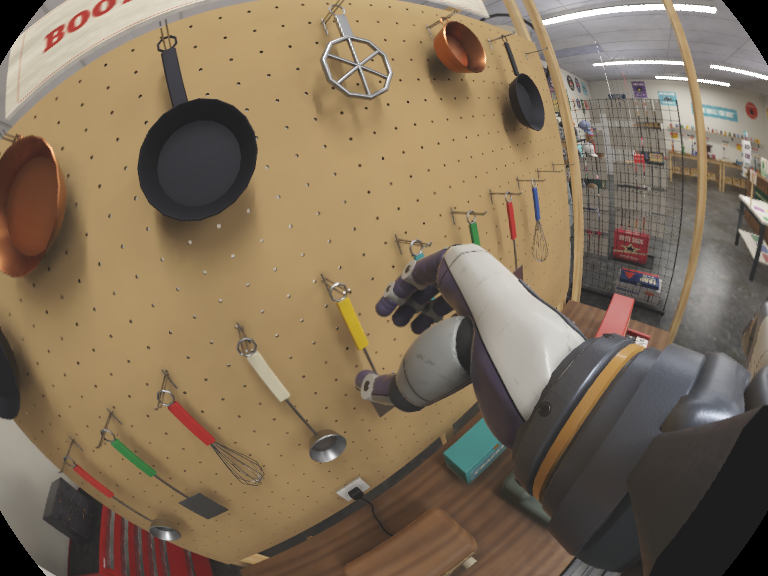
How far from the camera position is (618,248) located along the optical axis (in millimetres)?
1731

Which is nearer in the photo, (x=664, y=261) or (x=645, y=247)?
(x=645, y=247)

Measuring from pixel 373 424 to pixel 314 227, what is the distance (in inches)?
18.75

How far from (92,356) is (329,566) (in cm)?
83.0

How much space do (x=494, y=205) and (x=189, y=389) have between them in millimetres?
794

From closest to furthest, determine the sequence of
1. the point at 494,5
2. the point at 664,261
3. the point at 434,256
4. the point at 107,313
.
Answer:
the point at 434,256
the point at 107,313
the point at 494,5
the point at 664,261

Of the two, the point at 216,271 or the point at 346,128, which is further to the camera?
the point at 346,128

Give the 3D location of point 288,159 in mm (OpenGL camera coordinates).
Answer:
(-145, 196, -358)

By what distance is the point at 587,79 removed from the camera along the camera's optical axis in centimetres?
463.0

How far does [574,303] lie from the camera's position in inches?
45.20

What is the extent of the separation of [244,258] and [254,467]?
0.444 m

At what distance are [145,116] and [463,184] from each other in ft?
2.070

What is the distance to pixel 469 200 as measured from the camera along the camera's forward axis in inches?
23.26

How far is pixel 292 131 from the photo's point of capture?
1.139 feet

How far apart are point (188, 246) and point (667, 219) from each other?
594.2 centimetres

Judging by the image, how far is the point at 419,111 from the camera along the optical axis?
45.7 centimetres

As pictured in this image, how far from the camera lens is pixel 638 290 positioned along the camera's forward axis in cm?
171.4

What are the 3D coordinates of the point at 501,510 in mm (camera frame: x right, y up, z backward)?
(338, -640, -529)

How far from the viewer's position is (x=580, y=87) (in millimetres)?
4581

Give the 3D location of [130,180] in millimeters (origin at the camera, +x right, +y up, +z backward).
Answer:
(-353, 149, -231)

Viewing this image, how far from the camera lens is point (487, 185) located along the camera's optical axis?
617 mm

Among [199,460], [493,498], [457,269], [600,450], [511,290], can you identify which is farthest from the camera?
[493,498]

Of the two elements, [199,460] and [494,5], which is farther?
[494,5]
